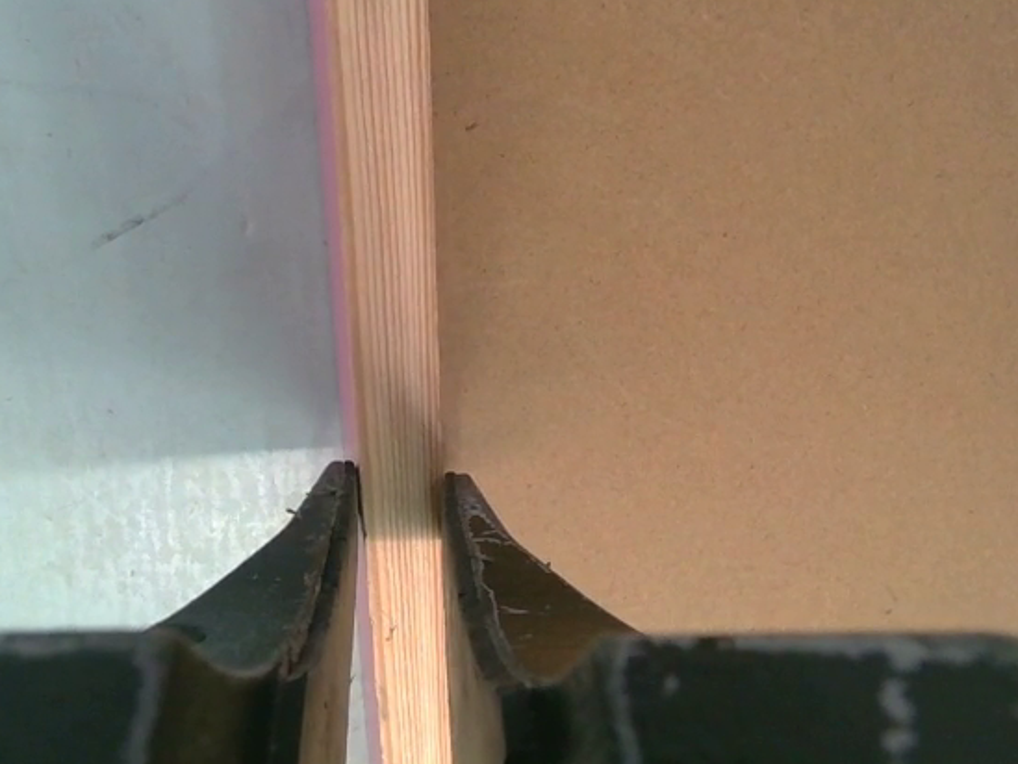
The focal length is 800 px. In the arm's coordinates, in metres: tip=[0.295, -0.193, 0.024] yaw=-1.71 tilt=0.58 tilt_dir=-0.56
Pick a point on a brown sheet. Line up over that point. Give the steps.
Brown sheet: pixel (820, 167)
Going straight down, the gripper lands at: (393, 465)
Offset right in the picture ≈ 0.086 m
Offset up in the picture ≈ 0.056 m
Picture right, in the arm's axes = (cos(yaw), sin(yaw)) = (cos(-1.71), sin(-1.71)) = (-0.139, -0.990)
Picture up, in the arm's axes = (-sin(yaw), cos(yaw)) = (0.990, -0.139)
Move = offset right · picture right + offset up · picture up = 0.086 · (-0.139, -0.990) + 0.056 · (0.990, -0.139) = (0.043, -0.093) m
Target = tip + move = (0.295, -0.193) + (0.043, -0.093) = (0.338, -0.286) m
Distance to move = √(0.043² + (-0.093)²) = 0.102 m
Lined up before moving (within 0.02 m)? 0.102 ≥ 0.02, so no
